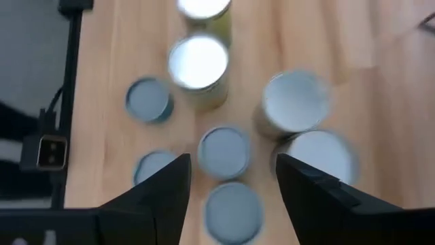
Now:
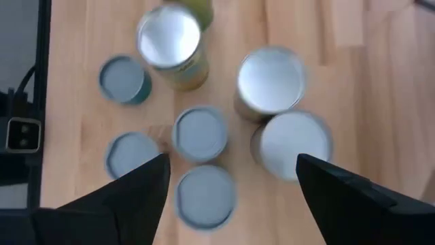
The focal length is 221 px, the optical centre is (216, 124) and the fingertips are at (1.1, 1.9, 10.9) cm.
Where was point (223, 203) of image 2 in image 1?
[250, 220]
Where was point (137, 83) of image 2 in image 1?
[162, 103]
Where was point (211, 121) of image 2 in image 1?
[236, 139]
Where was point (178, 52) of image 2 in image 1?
[206, 75]
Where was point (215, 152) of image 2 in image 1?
[240, 169]
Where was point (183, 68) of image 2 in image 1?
[210, 89]
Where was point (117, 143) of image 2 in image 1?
[143, 162]
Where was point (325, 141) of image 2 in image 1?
[348, 161]
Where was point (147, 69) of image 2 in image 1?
[173, 89]
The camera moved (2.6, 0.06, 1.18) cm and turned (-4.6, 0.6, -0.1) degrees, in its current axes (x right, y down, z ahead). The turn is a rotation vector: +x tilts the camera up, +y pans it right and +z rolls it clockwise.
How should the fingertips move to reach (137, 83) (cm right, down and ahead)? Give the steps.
Same point in image 1: (162, 103)
Lens distortion: small
With the camera's turn undone = (162, 103) rotated by (4.6, -0.6, 0.1) degrees = (159, 85)
Disparity in x = 159 - 137 = 22 px
Pixels from centre = 159 - 216 = -57 px
Depth = (focal length · move right - pixels from centre · move ahead) / disparity = (221 · 2.6 - (-57) · 1.18) / 22 = (574.6 - (-67.26)) / 22 = 641.86 / 22 = 29.2 cm
Right of the camera = (x - centre x) · depth / focal length = (137 - 216) · 29.2 / 221 = -10.4 cm
Down from the camera = (y - centre y) · depth / focal length = (83 - 124) · 29.2 / 221 = -5.4 cm
Offset = (right, down, depth) - fingertips = (-10.4, -5.4, 29.2) - (1.1, 1.9, 10.9) = (-11.5, -7.3, 18.3) cm
Between the fingers? no
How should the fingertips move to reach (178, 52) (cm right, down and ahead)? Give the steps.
Same point in image 1: (206, 75)
Lens distortion: small
With the camera's turn undone = (206, 75) rotated by (4.6, -0.6, 0.1) degrees = (204, 56)
Disparity in x = 204 - 178 = 26 px
Pixels from centre = 204 - 216 = -12 px
Depth = (focal length · move right - pixels from centre · move ahead) / disparity = (221 · 2.6 - (-12) · 1.18) / 26 = (574.6 - (-14.16)) / 26 = 588.76 / 26 = 22.6 cm
Right of the camera = (x - centre x) · depth / focal length = (178 - 216) · 22.6 / 221 = -3.9 cm
Down from the camera = (y - centre y) · depth / focal length = (52 - 124) · 22.6 / 221 = -7.4 cm
Offset = (right, down, depth) - fingertips = (-3.9, -7.4, 22.6) - (1.1, 1.9, 10.9) = (-5.0, -9.3, 11.7) cm
Between the fingers? no
